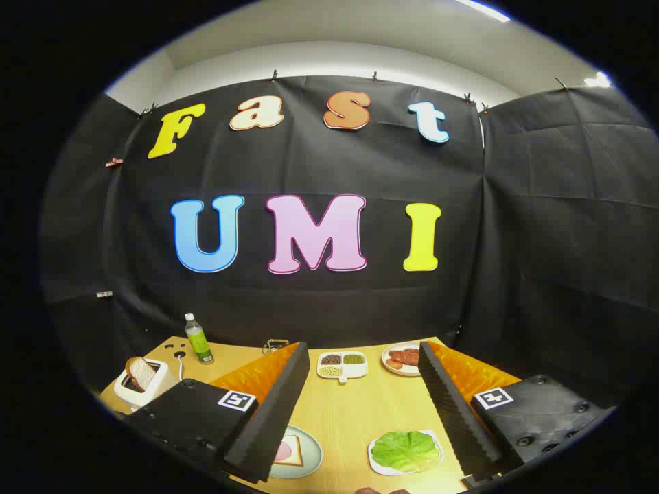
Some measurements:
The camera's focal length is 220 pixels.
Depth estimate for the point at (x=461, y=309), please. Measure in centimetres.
About 85.1 centimetres
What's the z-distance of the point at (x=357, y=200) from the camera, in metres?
About 0.800 metres
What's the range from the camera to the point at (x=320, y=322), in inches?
About 31.8 inches
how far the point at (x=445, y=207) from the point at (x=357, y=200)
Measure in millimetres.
About 377 millimetres
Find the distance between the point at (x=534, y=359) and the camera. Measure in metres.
About 0.502 metres
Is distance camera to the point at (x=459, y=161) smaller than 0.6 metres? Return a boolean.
False
